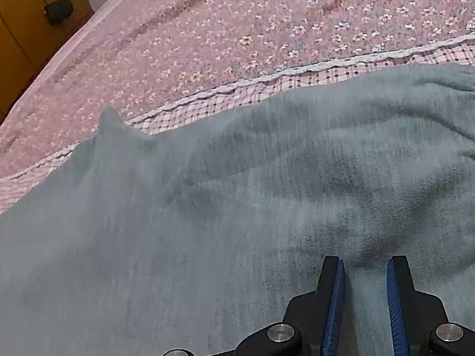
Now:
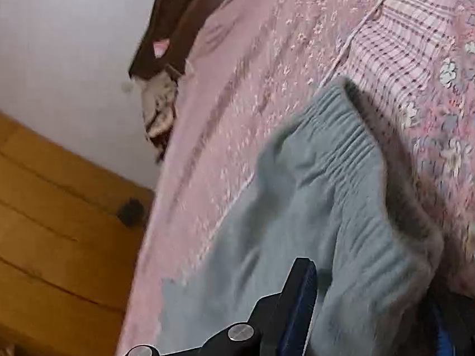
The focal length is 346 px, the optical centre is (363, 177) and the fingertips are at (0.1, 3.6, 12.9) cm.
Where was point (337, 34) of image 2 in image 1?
[469, 14]
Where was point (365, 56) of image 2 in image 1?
out of view
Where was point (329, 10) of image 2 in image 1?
out of view
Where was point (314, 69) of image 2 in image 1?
[417, 20]
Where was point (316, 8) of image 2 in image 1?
out of view
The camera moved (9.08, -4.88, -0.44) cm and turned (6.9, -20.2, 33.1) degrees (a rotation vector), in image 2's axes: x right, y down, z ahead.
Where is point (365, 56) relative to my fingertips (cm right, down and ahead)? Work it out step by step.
In image 1: out of view, so can't triangulate
Depth ≈ 17.7 cm
Right of the camera ≈ 0.1 cm
Down from the camera ≈ -6.5 cm
Offset = (right, down, depth) − fingertips = (0.1, -6.5, 17.7) − (0.1, 3.6, 12.9) = (0.0, -10.1, 4.8) cm
Between the fingers? no
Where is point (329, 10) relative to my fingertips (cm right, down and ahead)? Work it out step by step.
In image 1: out of view, so can't triangulate
Depth ≈ 24.1 cm
Right of the camera ≈ -2.6 cm
Down from the camera ≈ -12.8 cm
Offset = (right, down, depth) − fingertips = (-2.6, -12.8, 24.1) − (0.1, 3.6, 12.9) = (-2.7, -16.4, 11.2) cm
Between the fingers? no
